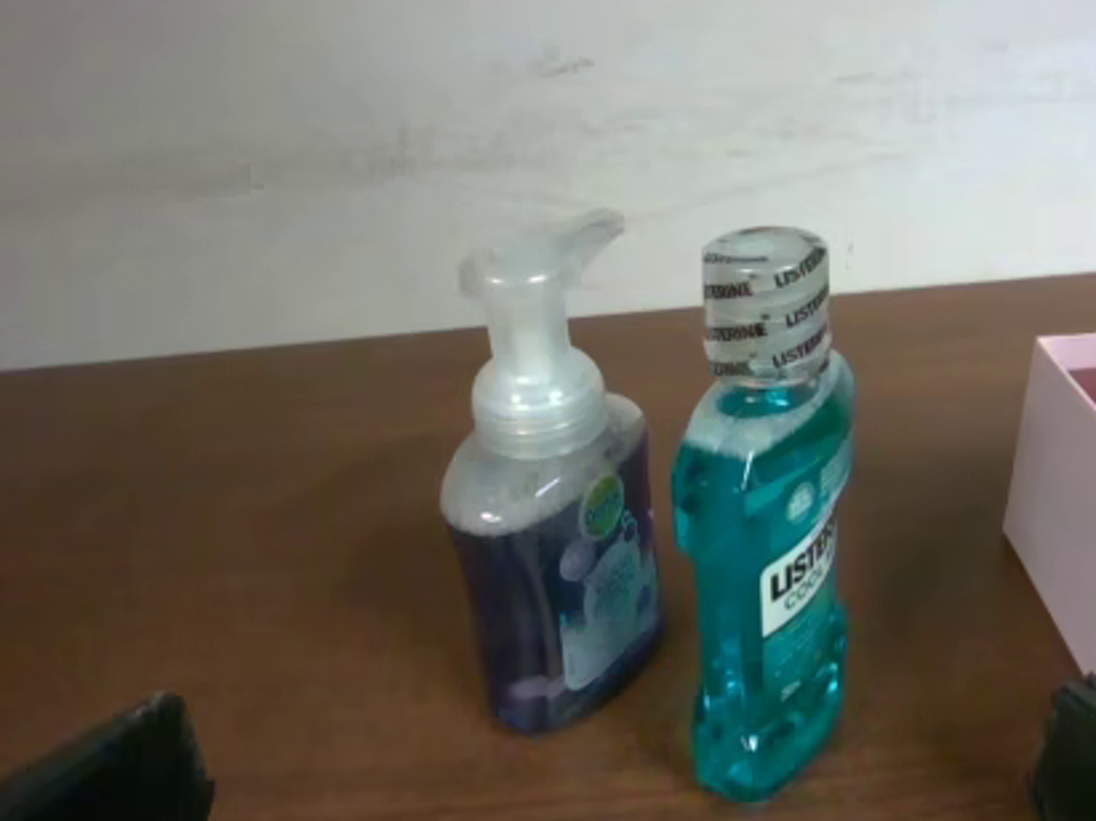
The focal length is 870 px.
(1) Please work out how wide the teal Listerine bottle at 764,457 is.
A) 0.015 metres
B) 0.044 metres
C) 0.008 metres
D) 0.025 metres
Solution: B
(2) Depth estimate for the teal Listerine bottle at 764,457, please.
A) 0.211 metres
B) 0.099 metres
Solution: A
